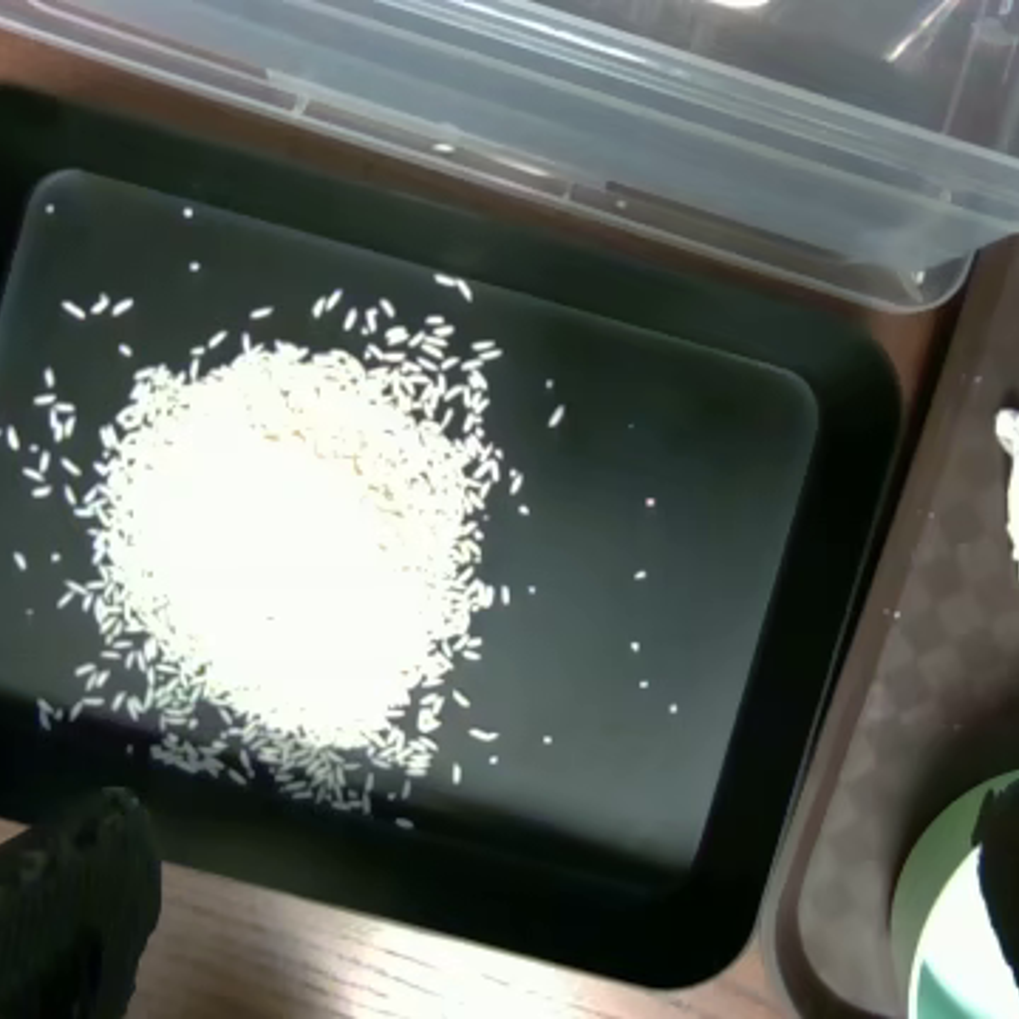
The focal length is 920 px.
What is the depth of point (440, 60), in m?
0.215
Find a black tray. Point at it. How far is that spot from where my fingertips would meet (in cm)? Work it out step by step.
Where the fingertips would meet: at (553, 836), depth ≈ 9.5 cm
Black tray: at (615, 895), depth ≈ 27.9 cm
Ahead = object depth − fingertip depth = 27.9 − 9.5 = 18.4 cm
Right of the fingertips ≈ 1.7 cm
Down from the fingertips ≈ 8.3 cm
Total distance = √(ahead² + right² + down²) = √(18.4² + 1.7² + 8.3²) = 20.3 cm
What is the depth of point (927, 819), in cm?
28.3
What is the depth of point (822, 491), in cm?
27.4
